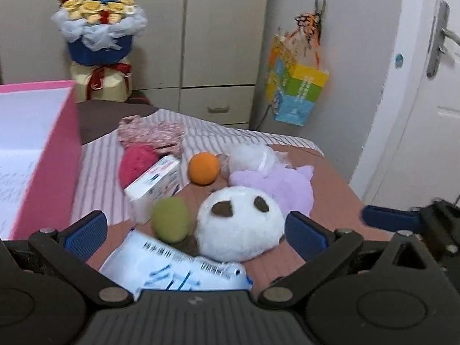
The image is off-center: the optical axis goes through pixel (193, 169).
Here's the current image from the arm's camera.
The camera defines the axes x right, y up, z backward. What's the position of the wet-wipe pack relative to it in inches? -0.6, -4.1, -8.6
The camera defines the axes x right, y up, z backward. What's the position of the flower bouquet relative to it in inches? -9.3, 10.8, -25.8
